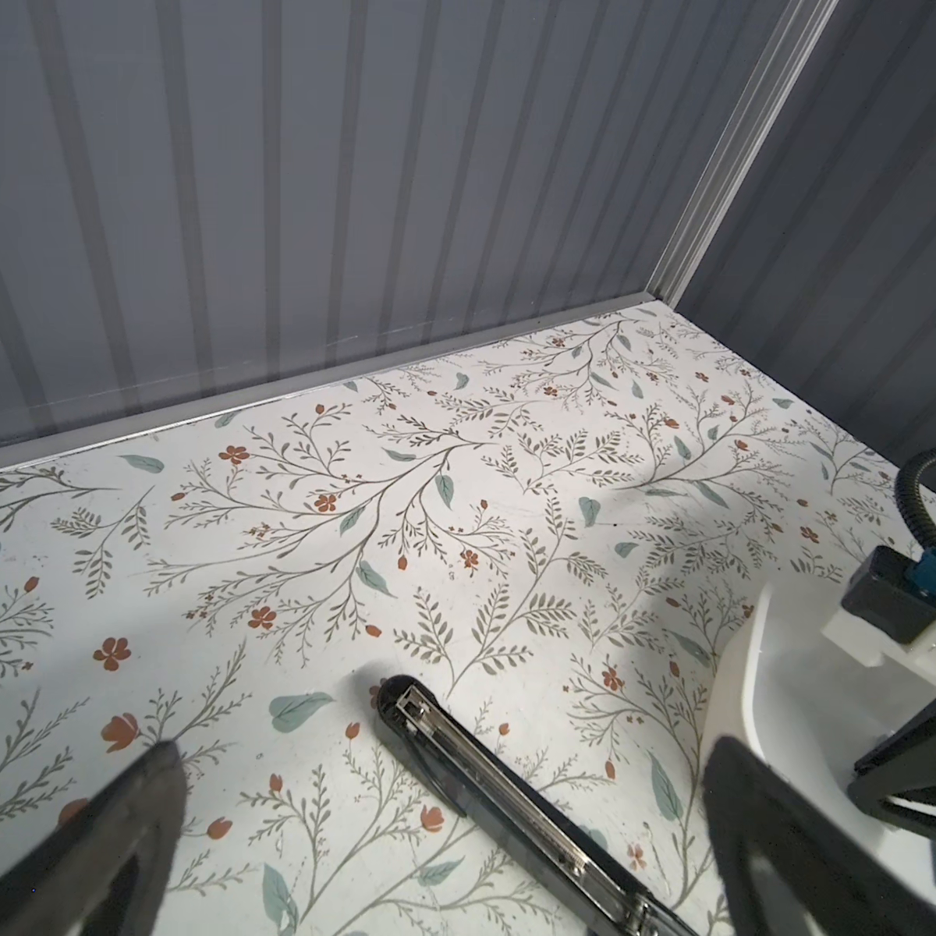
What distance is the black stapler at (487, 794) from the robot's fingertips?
The fingertips are 7 inches from the black stapler at (487, 794).

